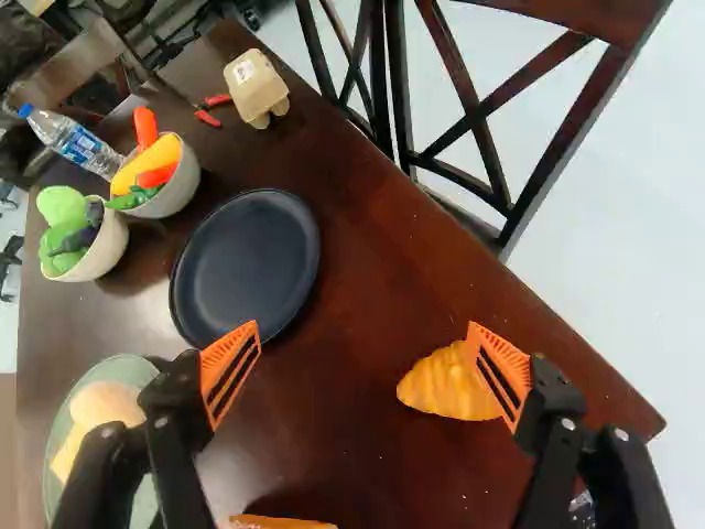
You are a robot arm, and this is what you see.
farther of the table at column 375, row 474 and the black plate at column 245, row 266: The black plate.
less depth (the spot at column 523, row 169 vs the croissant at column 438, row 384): The croissant at column 438, row 384.
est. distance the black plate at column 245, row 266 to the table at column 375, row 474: 30.9 centimetres.
